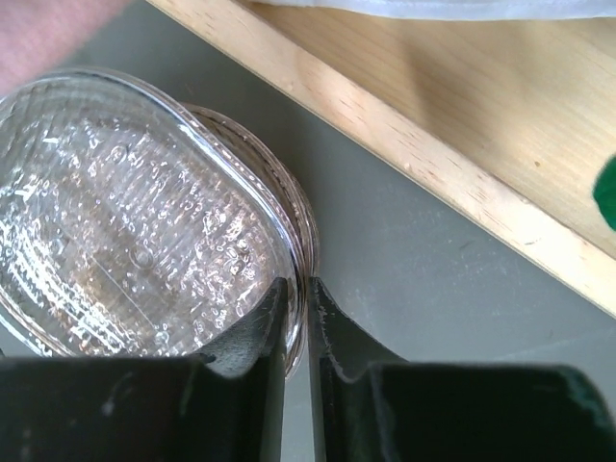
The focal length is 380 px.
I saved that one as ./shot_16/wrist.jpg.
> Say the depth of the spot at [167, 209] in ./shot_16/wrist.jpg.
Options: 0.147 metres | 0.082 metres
0.147 metres
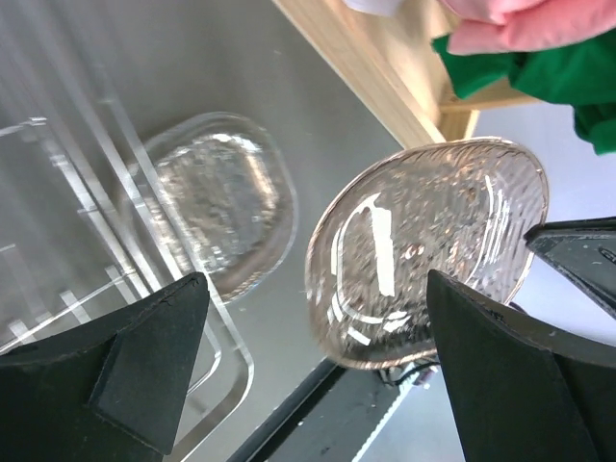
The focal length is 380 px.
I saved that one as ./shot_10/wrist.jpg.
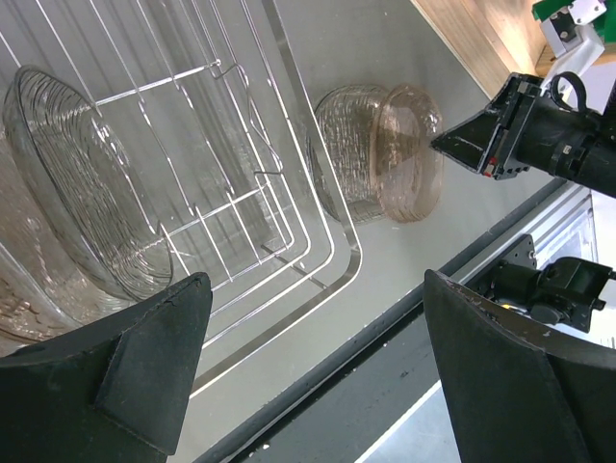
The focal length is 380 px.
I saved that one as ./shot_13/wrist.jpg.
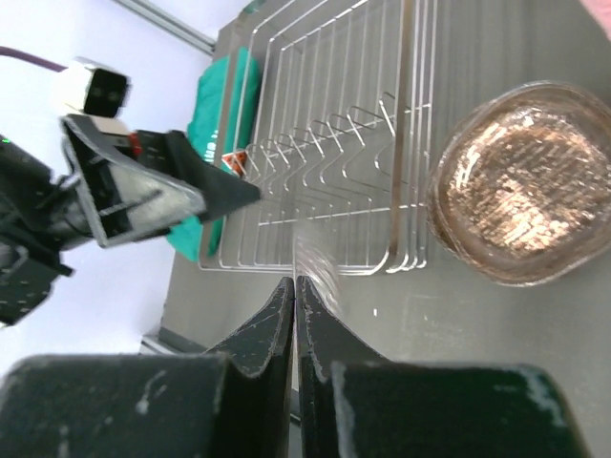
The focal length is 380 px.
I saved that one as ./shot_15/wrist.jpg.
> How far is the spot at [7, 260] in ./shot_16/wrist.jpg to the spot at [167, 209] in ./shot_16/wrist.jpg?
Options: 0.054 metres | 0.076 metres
0.076 metres
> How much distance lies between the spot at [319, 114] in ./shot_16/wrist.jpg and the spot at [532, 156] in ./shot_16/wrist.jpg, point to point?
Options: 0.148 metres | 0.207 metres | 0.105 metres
0.105 metres
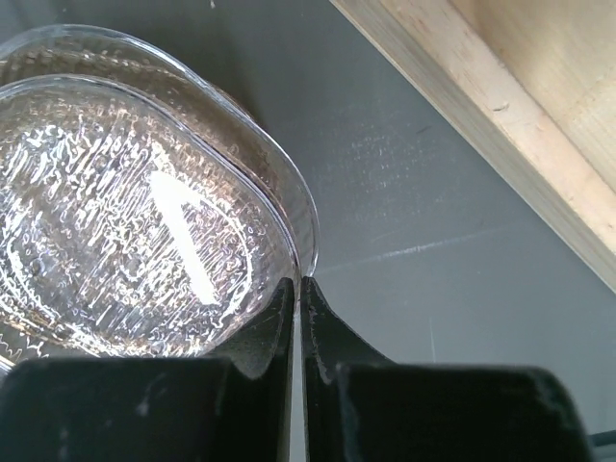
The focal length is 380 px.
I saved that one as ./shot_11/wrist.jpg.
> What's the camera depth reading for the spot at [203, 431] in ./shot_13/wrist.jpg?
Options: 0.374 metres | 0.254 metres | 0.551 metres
0.374 metres
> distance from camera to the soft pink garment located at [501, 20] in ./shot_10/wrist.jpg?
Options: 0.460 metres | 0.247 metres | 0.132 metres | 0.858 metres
0.247 metres
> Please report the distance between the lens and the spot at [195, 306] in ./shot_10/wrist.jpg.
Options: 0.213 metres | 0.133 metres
0.133 metres
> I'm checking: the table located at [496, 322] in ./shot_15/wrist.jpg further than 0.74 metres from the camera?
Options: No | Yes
No
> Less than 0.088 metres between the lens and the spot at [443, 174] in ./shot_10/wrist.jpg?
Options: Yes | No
No
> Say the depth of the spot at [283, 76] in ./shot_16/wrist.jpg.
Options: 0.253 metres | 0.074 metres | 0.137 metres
0.137 metres
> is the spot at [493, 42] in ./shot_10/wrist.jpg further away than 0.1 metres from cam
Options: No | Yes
Yes
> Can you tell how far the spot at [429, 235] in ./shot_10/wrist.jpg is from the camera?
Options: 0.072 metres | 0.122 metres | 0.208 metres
0.208 metres
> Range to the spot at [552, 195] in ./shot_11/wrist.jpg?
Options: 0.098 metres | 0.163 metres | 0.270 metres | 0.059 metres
0.163 metres
